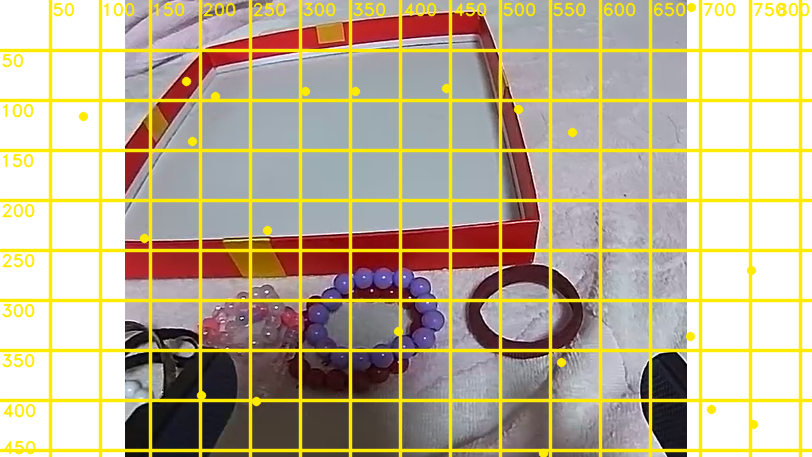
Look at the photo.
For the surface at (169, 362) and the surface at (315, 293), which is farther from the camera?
the surface at (315, 293)
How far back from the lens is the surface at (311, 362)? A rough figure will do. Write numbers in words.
eight inches
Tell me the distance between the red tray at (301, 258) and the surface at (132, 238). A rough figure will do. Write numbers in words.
five inches
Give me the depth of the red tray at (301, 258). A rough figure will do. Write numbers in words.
nine inches
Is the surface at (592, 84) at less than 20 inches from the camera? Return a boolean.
true
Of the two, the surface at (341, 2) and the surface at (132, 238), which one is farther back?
the surface at (341, 2)
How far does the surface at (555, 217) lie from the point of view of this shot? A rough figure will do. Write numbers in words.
ten inches
